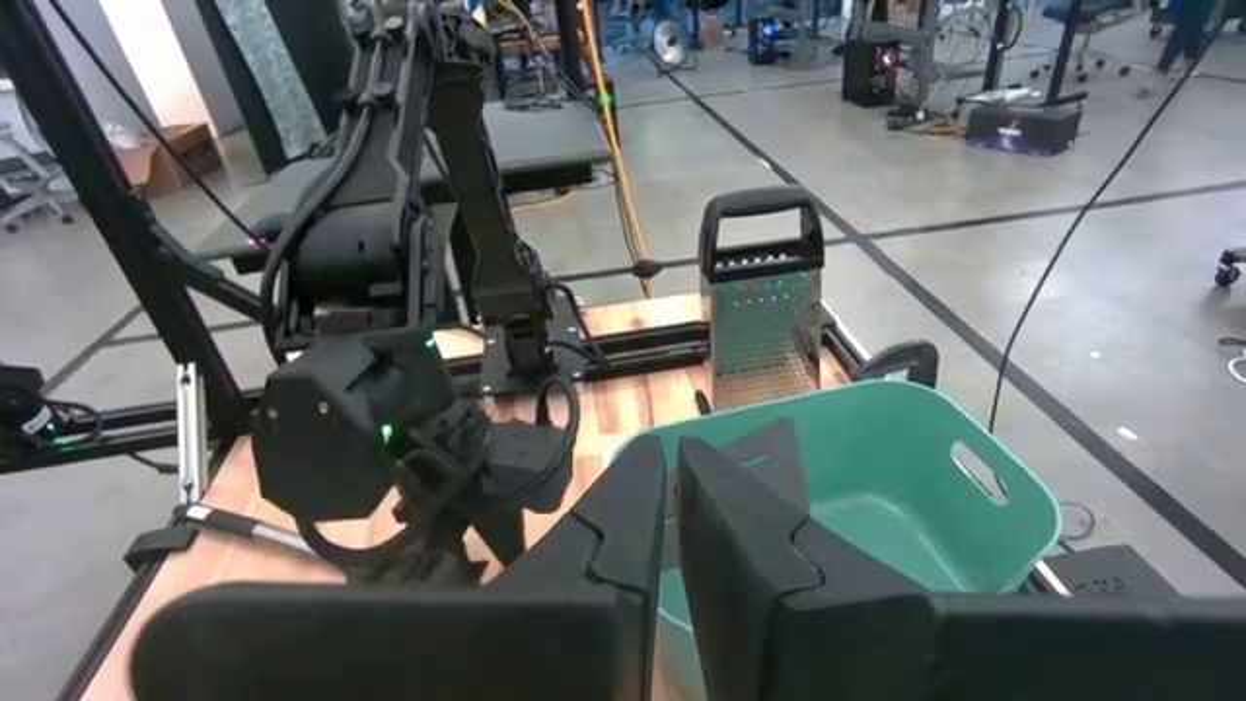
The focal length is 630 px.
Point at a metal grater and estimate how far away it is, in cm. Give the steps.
Pixel: (760, 275)
Edges: (703, 300), (818, 295)
Size in pixels = sqrt((818 - 703)^2 + (300 - 295)^2) = 115 px
Actual size: about 11.3 cm
Depth = focal length * actual size / size in pixels = 630 * 11.3 / 115 = 61.9 cm
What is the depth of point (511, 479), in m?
0.370
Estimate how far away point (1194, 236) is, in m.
2.696
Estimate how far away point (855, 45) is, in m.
4.964
